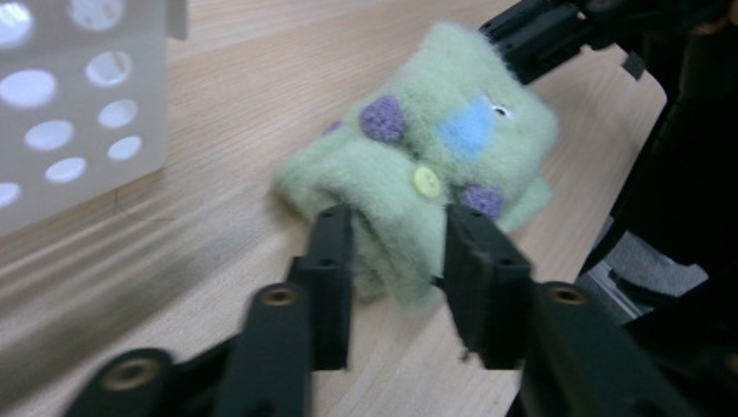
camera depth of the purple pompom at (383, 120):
13.2 cm.
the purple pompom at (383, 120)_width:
1.5 cm.
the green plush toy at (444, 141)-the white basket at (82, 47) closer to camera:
The white basket.
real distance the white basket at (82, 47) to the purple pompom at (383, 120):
8.5 cm.
